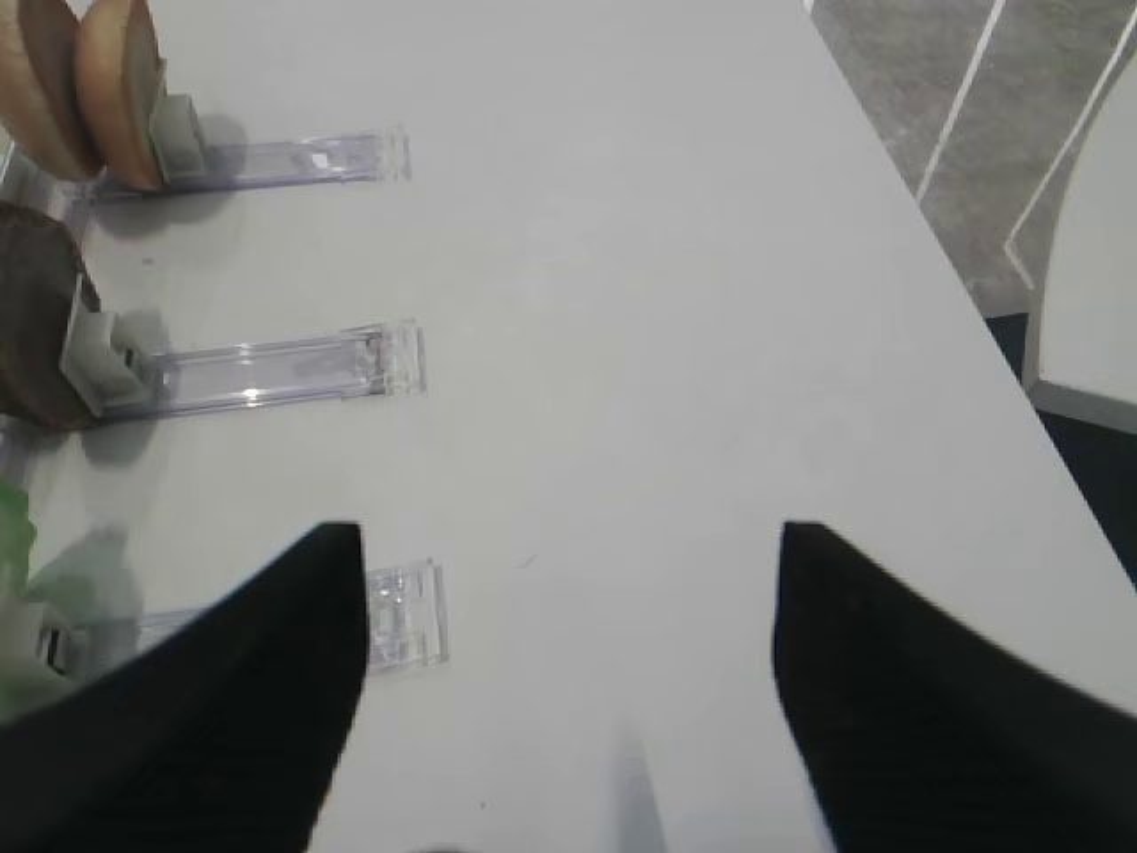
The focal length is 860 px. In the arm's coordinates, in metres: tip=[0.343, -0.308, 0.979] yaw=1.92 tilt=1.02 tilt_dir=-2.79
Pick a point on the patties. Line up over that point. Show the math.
Patties: pixel (38, 313)
Where the gripper would land: (567, 850)
Gap right in the image ≈ -0.207 m
Gap up in the image ≈ 0.177 m
Image right, in the arm's axes = (cos(yaw), sin(yaw)) = (cos(1.92), sin(1.92)) = (-0.342, 0.940)
Image up, in the arm's axes = (-sin(yaw), cos(yaw)) = (-0.940, -0.342)
Move = gap right * image right + gap up * image up = -0.207 * (-0.342, 0.940) + 0.177 * (-0.940, -0.342) = (-0.096, -0.255) m
Goal = tip + move = (0.343, -0.308) + (-0.096, -0.255) = (0.247, -0.563) m
Distance to move = sqrt((-0.096)^2 + (-0.255)^2) = 0.272 m
Lined up to begin with (within 0.02 m)? 0.272 >= 0.02, so no
